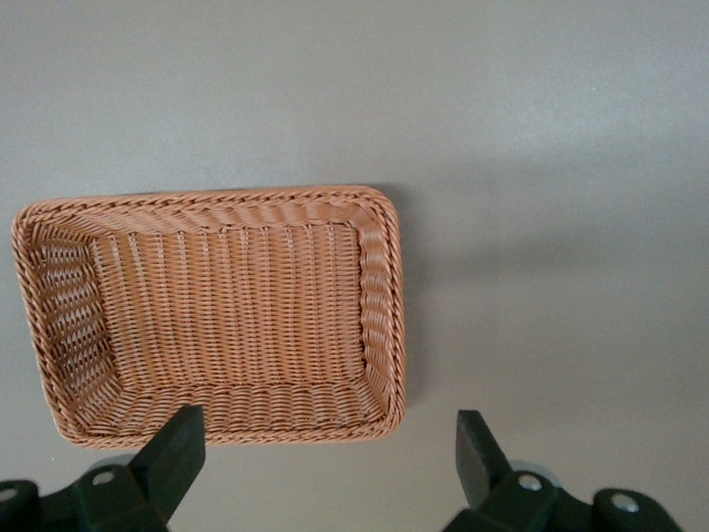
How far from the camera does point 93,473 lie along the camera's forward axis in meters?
0.10

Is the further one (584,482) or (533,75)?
(584,482)

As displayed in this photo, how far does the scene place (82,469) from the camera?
0.50m

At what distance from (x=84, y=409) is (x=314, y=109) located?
0.38m

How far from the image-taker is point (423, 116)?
418mm

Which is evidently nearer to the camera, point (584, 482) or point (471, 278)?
point (471, 278)

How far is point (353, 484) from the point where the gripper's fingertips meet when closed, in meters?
0.39

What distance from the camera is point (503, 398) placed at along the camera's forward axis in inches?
18.97

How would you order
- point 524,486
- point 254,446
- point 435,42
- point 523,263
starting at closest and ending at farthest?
point 524,486 → point 435,42 → point 523,263 → point 254,446

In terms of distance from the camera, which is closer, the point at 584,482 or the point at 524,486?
the point at 524,486

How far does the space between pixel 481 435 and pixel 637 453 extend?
497mm

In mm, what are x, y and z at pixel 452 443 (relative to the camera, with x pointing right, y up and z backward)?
(109, -200, -493)

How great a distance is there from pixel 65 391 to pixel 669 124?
0.65m

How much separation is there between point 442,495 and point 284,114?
0.46 m

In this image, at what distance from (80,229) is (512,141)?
17.04 inches

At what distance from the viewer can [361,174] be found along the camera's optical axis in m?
0.43

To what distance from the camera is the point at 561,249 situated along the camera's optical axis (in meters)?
0.45

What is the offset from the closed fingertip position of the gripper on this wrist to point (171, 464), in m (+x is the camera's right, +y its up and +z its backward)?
(-0.044, 0.006, 0.041)

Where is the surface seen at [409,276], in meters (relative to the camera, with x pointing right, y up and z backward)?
(0.054, -0.006, -0.451)

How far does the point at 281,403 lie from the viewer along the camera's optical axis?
451mm

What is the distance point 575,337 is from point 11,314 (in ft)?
2.00

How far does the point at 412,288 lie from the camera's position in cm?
45.4

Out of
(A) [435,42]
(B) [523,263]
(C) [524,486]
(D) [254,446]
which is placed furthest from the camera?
(D) [254,446]

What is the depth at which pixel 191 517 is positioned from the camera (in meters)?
0.51

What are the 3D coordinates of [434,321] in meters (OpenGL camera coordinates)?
(0.082, -0.055, -0.462)

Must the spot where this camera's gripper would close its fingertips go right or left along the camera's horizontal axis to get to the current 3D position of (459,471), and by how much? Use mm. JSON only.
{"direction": "right", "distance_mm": 45}

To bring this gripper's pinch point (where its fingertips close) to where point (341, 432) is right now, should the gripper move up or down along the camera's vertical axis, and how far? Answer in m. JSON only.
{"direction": "down", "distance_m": 0.097}
